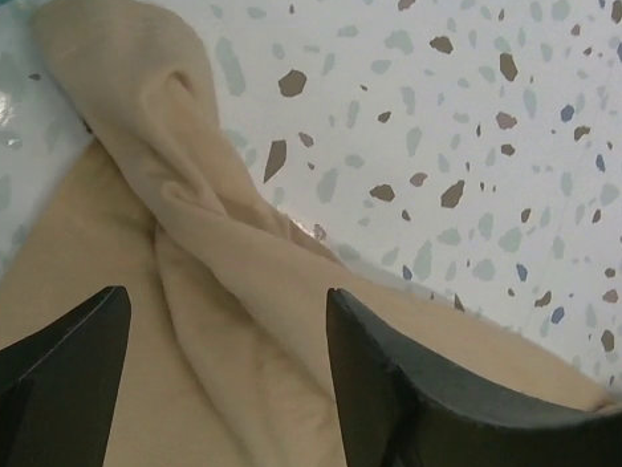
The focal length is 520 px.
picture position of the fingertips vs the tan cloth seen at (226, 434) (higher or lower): higher
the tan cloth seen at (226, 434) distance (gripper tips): 7 inches
